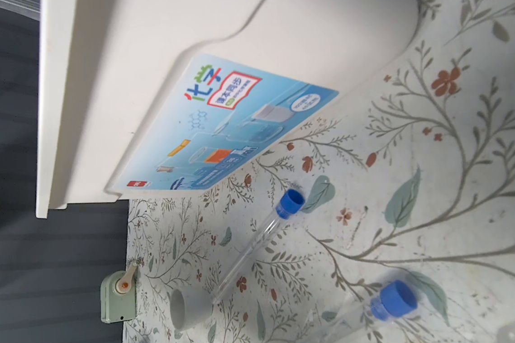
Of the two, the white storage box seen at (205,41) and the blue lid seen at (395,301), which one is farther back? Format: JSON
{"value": "blue lid"}
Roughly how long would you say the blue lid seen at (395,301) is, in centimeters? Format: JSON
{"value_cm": 2.3}
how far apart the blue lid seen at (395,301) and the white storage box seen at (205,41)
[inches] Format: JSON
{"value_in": 5.8}
